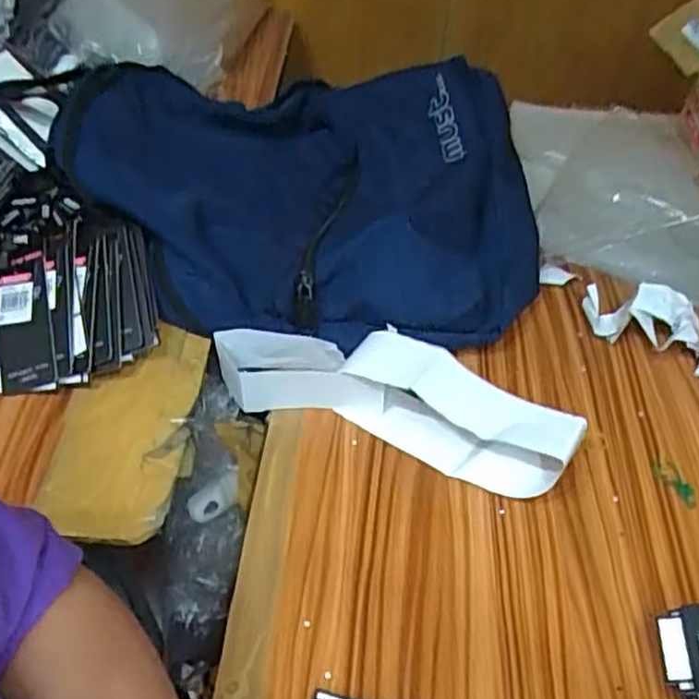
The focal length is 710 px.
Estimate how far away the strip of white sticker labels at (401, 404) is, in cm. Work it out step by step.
Opposite edges: (215, 336), (574, 454)
Actual span ≈ 27.9 cm
Span in the image = √((574 − 215)² + (454 − 336)²) = 378 px
Depth = focal length × actual span / span in the image = 710 × 27.9 / 378 = 52.4 cm
